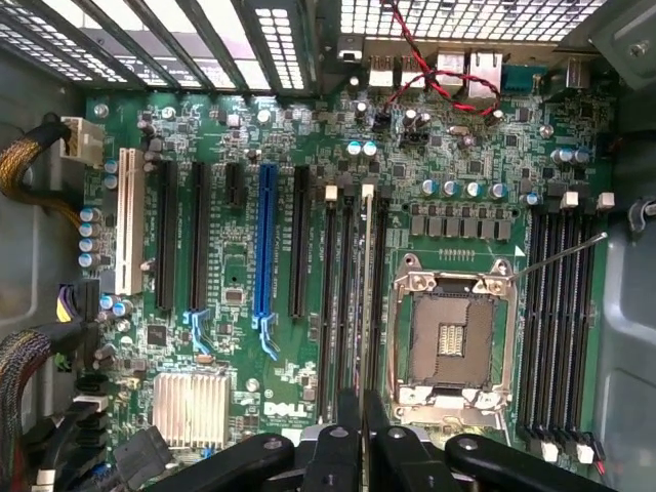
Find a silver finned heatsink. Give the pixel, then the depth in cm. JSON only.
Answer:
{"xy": [192, 408], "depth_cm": 24.6}

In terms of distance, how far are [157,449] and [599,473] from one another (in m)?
0.25

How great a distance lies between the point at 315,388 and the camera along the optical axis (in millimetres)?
251

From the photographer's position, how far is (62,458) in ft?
0.73

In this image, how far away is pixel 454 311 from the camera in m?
0.25

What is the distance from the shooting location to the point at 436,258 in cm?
24.6

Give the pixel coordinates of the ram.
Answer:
[368, 287]

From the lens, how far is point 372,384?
9.68 inches

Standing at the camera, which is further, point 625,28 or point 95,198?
point 95,198

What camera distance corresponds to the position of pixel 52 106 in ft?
0.75

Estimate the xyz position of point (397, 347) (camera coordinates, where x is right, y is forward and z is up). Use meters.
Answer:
(0.043, 0.248, -0.060)

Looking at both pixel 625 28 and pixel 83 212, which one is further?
pixel 83 212

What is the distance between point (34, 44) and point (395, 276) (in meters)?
0.22

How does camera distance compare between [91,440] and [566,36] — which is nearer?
[566,36]

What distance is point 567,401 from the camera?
24.7cm

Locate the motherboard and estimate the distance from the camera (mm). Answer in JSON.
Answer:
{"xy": [309, 123], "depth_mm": 245}

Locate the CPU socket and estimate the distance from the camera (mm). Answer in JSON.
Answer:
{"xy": [451, 338], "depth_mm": 247}

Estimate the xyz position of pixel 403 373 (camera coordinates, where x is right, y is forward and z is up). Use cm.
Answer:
(4.7, 24.8, -7.6)

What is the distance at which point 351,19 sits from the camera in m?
0.19

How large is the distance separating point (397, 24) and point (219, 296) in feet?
0.59

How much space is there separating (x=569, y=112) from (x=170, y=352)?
28.5cm
